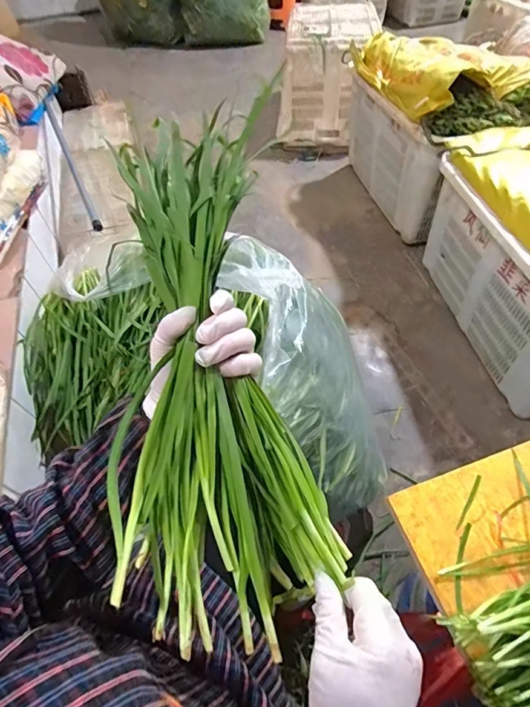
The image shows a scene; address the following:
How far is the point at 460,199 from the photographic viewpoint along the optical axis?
40.72 inches

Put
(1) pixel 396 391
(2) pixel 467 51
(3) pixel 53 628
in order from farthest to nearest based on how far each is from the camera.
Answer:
(2) pixel 467 51 → (1) pixel 396 391 → (3) pixel 53 628

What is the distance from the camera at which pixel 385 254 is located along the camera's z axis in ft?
4.524

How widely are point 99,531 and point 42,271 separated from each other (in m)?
0.819

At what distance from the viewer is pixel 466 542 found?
0.472 metres

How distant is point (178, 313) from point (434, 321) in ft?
3.432

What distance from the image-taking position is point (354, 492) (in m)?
0.708

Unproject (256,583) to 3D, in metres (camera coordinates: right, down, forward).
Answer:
(-0.006, 0.162, 0.283)

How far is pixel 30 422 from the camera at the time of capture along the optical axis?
71.2cm

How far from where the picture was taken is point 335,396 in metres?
0.672

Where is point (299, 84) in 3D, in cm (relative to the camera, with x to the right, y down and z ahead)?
(15.1, -119.2, 177.8)

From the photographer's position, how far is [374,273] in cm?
133.6

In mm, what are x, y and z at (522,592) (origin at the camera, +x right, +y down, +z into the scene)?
(257, 239, 401)

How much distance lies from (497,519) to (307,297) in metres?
0.437

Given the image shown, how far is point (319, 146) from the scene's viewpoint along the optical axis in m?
1.881

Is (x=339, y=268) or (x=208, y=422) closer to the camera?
(x=208, y=422)

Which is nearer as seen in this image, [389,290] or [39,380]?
[39,380]

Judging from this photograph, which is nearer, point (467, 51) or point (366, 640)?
point (366, 640)

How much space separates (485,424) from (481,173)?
0.606m

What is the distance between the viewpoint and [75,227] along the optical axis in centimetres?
121.4

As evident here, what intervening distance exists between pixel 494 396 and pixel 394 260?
55.5 cm

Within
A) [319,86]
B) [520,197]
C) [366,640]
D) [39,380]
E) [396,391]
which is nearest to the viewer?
[366,640]

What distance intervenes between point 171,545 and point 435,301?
1.176 meters
